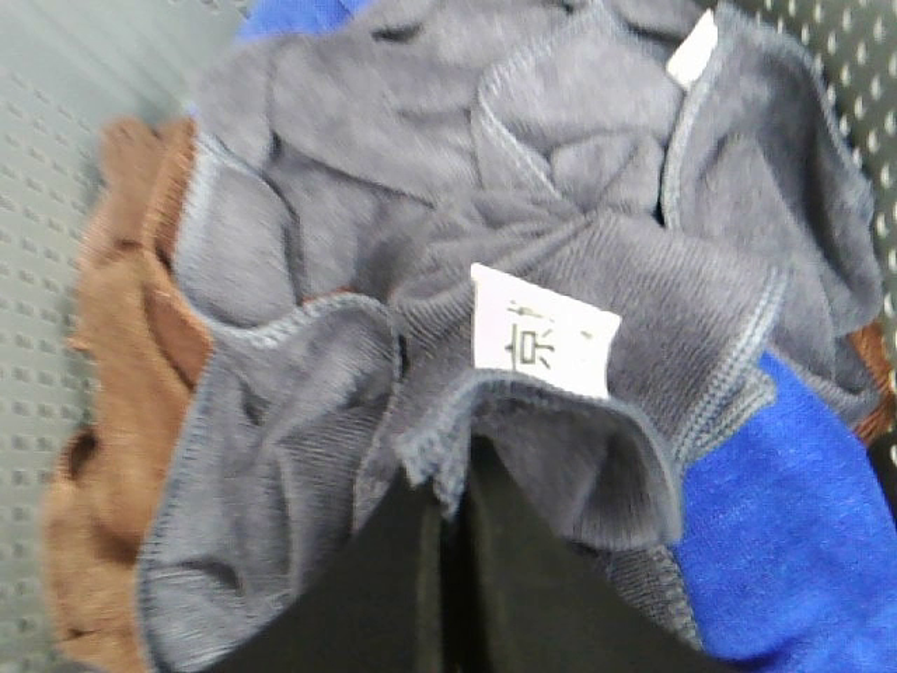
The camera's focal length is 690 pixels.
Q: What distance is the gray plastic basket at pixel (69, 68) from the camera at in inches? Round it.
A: 10 inches
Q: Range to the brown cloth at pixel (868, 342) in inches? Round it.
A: 8 inches
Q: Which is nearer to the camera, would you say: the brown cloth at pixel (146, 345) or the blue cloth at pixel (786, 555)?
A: the blue cloth
